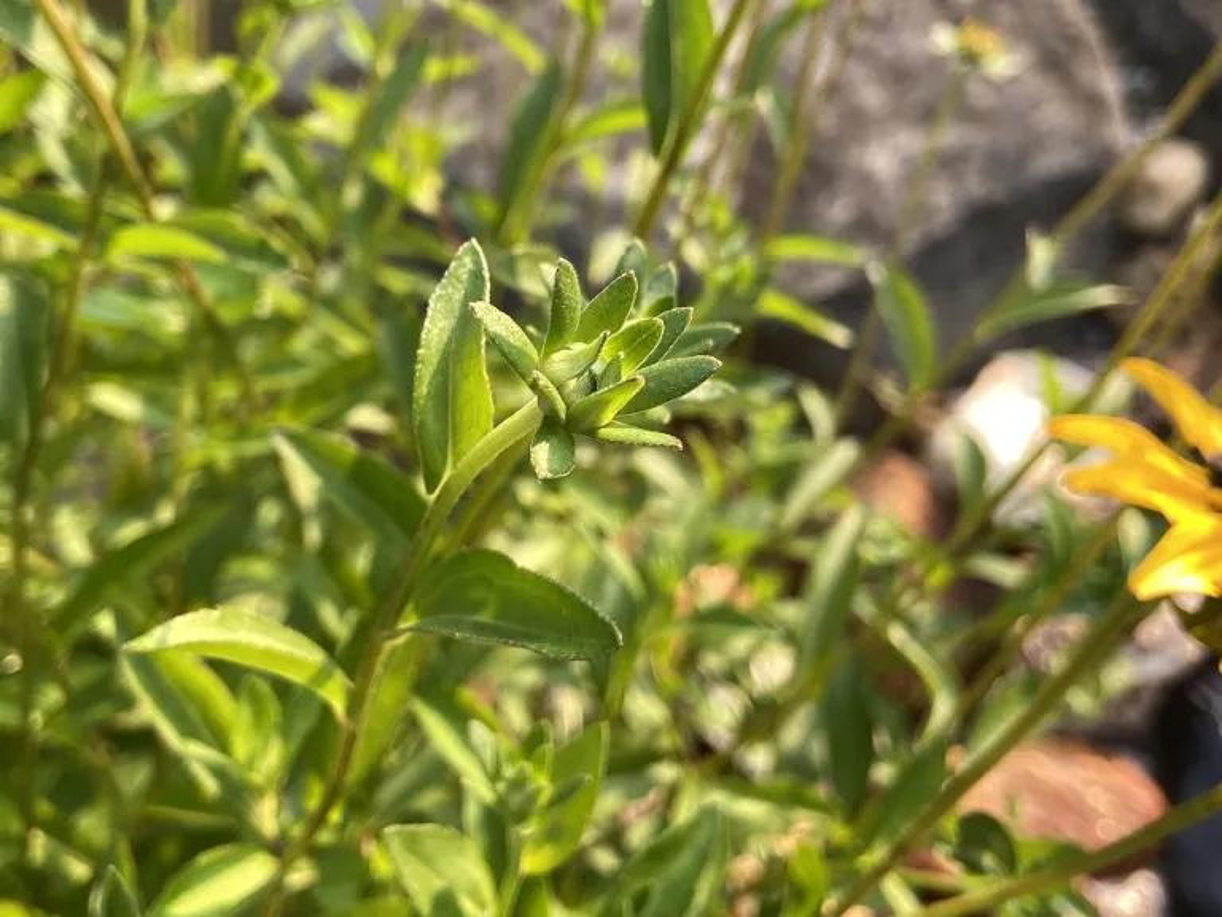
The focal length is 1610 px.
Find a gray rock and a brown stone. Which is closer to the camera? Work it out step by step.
Gray rock: pixel (1165, 190), depth ≈ 80.3 cm
Brown stone: pixel (1068, 795), depth ≈ 55.2 cm
Comparison: 55.2 < 80.3
Closer to the camera: brown stone
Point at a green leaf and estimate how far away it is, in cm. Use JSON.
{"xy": [452, 370], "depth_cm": 25.5}
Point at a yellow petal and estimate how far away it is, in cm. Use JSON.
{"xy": [1124, 443], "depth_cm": 27.1}
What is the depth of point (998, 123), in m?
0.681
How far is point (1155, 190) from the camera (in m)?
0.802
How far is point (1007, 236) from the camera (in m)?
0.684
